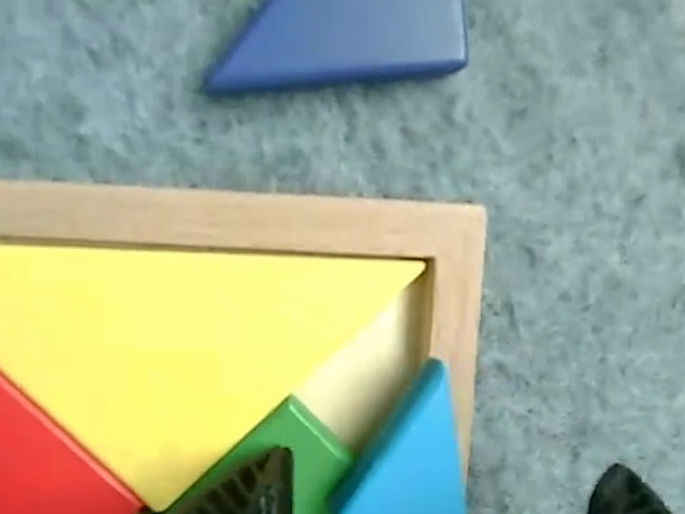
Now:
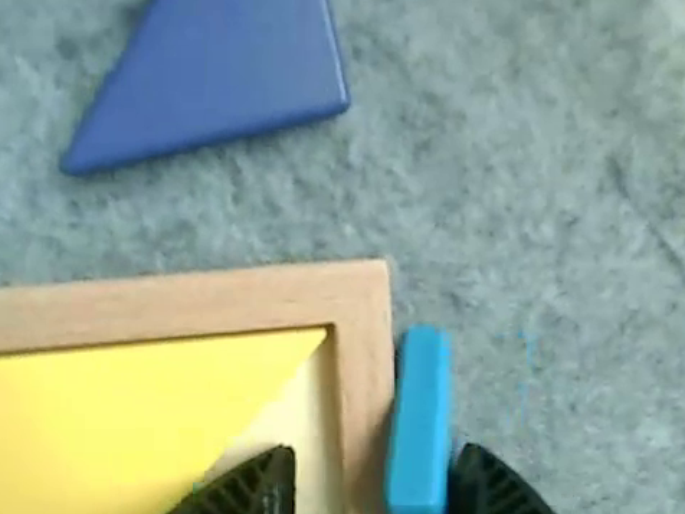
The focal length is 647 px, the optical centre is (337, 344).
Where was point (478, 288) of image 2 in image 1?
[552, 247]
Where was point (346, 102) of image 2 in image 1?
[463, 61]
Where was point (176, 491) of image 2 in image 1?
[266, 397]
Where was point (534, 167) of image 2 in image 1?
[612, 145]
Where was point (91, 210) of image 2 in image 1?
[217, 130]
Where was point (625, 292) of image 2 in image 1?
[678, 268]
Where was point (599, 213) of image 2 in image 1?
[663, 194]
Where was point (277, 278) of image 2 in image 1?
[383, 209]
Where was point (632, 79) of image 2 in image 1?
out of view
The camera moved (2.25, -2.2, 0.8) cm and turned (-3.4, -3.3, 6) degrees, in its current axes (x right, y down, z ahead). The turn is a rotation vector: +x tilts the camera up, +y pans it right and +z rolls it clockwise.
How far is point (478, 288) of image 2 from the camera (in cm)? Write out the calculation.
In image 1: (552, 247)
Lens distortion: small
With the camera's turn undone = (552, 247) rotated by (3.4, 3.3, -6) degrees = (583, 180)
Shift in y = 180 - 288 = -108 px
Pixels from centre = 180 - 344 = -164 px
Depth = (focal length * move down - pixels from centre * move ahead) / shift = (647 * (-2.2) - (-164) * 0.8) / (-108) = (-1423.4 - (-131.2)) / (-108) = -1292.2 / (-108) = 12.0 cm
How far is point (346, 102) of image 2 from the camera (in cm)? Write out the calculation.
In image 1: (463, 61)
Lens distortion: small
With the camera's turn undone = (463, 61) rotated by (3.4, 3.3, -6) degrees = (473, -4)
Shift in x = 473 - 346 = 127 px
Pixels from centre = 473 - 337 = 136 px
Depth = (focal length * move right - pixels from centre * move ahead) / shift = (647 * 2.25 - 136 * 0.8) / 127 = (1455.75 - 108.8) / 127 = 1346.95 / 127 = 10.6 cm
